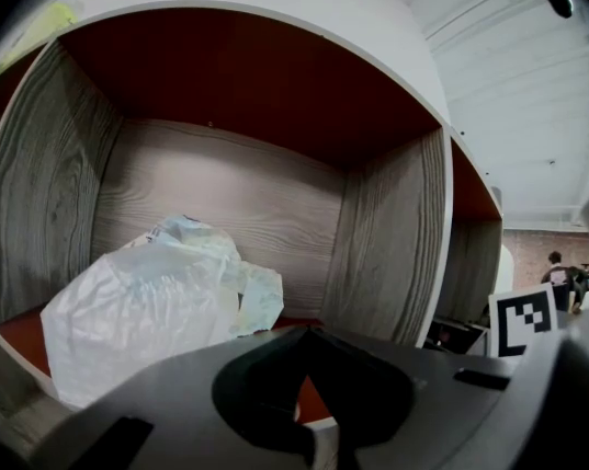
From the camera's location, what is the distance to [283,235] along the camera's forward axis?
18.9cm

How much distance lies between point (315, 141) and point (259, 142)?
0.065m

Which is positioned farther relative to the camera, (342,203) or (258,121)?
(342,203)

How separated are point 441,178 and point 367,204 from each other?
7.7 cm

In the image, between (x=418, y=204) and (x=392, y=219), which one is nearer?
(x=418, y=204)

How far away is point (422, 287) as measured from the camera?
87mm

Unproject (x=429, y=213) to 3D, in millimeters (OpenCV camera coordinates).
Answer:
(93, -16, 94)

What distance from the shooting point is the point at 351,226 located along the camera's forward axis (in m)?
0.180

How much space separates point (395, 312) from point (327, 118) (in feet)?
0.540

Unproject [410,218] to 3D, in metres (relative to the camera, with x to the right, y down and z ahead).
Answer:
(0.087, -0.013, 0.108)

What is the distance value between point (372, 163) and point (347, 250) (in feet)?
0.330

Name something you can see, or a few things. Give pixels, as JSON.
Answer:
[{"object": "crumpled white plastic bag", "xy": [153, 299]}]

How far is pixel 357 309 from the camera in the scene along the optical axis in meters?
0.141

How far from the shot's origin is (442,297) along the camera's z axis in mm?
241

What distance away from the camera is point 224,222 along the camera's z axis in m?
0.170

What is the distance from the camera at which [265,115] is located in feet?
0.439

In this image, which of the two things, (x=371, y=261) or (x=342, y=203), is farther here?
(x=342, y=203)

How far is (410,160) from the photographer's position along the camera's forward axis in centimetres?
11.4
